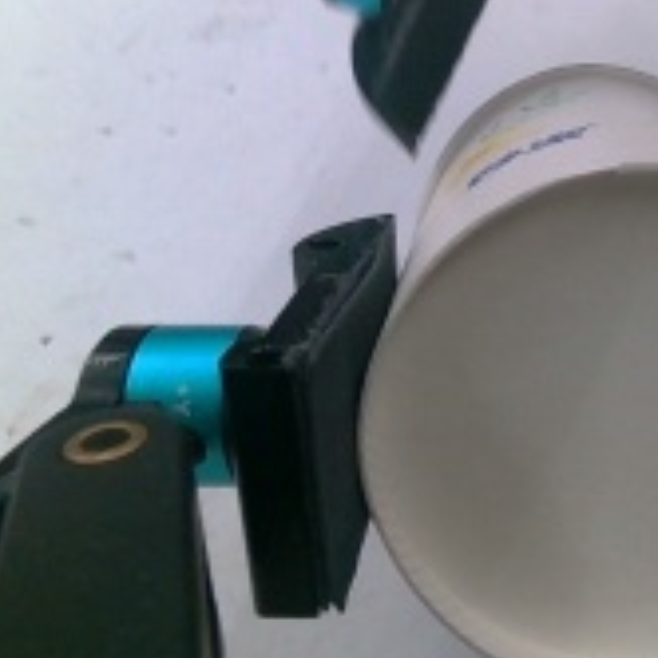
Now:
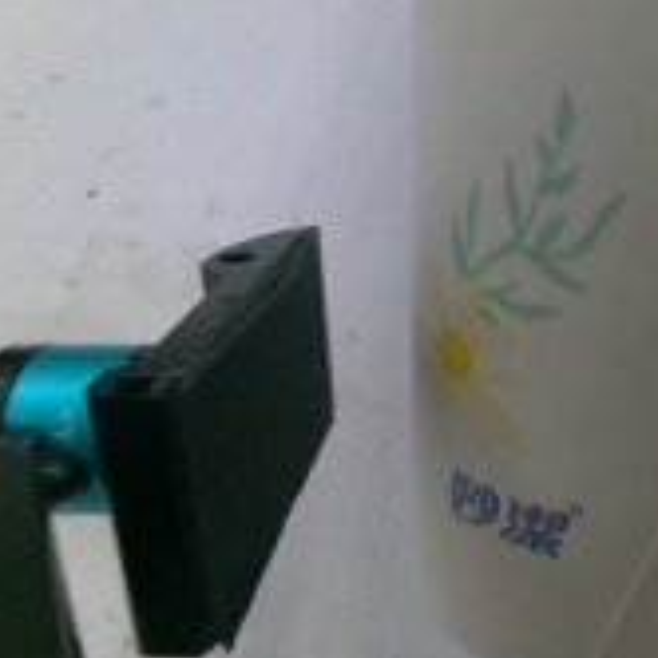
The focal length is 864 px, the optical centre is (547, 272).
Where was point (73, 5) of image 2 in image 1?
[54, 154]
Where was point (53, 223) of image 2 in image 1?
[0, 366]
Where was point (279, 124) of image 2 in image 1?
[247, 293]
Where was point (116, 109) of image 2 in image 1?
[84, 259]
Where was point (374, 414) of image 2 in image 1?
hidden
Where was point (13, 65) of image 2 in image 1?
out of view
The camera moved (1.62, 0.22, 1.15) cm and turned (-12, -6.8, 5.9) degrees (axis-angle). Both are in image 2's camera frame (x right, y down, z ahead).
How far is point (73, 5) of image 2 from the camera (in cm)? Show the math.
Same point in image 1: (54, 154)
Lens distortion: small
Corrected for the turn = (54, 154) rotated by (12, 6.8, -5.9) degrees = (145, 21)
Shift in x = 145 - 73 = 72 px
Pixels from centre = 145 - 547 = -402 px
Depth = (focal length · move right - pixels from centre · move ahead) / shift = (864 · 1.62 - (-402) · 1.15) / 72 = (1399.68 - (-462.3)) / 72 = 1861.98 / 72 = 25.9 cm
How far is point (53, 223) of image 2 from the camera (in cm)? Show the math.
Same point in image 1: (0, 366)
Lens distortion: small
Corrected for the turn = (0, 366) rotated by (12, 6.8, -5.9) degrees = (140, 231)
Shift in x = 140 - 53 = 87 px
Pixels from centre = 140 - 547 = -407 px
Depth = (focal length · move right - pixels from centre · move ahead) / shift = (864 · 1.62 - (-407) · 1.15) / 87 = (1399.68 - (-468.05)) / 87 = 1867.73 / 87 = 21.5 cm
